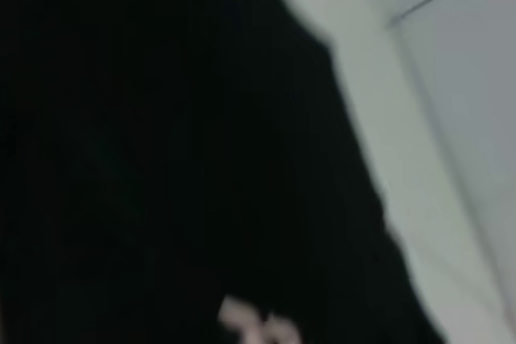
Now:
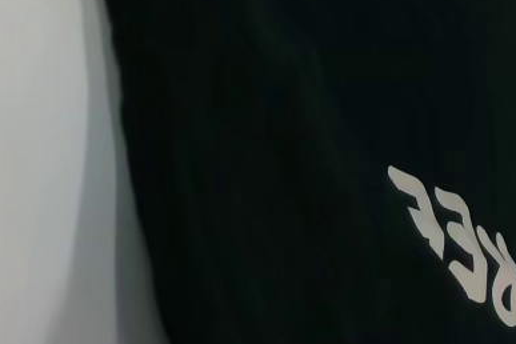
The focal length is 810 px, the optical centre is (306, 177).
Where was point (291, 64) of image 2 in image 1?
[137, 216]
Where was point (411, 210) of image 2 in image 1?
[244, 335]
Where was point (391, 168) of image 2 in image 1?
[227, 297]
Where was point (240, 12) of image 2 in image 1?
[94, 176]
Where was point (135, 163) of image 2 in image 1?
[4, 296]
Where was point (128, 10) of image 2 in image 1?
[2, 176]
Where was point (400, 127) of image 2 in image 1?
[237, 266]
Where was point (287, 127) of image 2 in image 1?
[132, 266]
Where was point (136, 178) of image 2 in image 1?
[5, 308]
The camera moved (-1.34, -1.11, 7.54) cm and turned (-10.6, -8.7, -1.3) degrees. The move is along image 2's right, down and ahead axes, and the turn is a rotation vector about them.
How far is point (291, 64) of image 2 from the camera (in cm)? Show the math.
In image 1: (137, 216)
Lens distortion: small
With the camera's turn undone = (137, 216) rotated by (10.6, 8.7, 1.3) degrees = (263, 63)
Parallax in x = 263 − 291 = -28 px
Pixels from centre = 263 − 306 = -43 px
Depth = (focal length × move right − pixels from centre × move ahead) / parallax = (810 × (-1.34) − (-43) × 7.54) / (-28) = (-1085.4 − (-324.22)) / (-28) = -761.18 / (-28) = 27.2 cm
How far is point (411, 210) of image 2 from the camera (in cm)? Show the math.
In image 1: (244, 335)
Lens distortion: small
With the camera's turn undone = (244, 335) rotated by (10.6, 8.7, 1.3) degrees = (366, 183)
Parallax in x = 366 − 411 = -45 px
Pixels from centre = 366 − 306 = 60 px
Depth = (focal length × move right − pixels from centre × move ahead) / parallax = (810 × (-1.34) − 60 × 7.54) / (-45) = (-1085.4 − 452.4) / (-45) = -1537.8 / (-45) = 34.2 cm
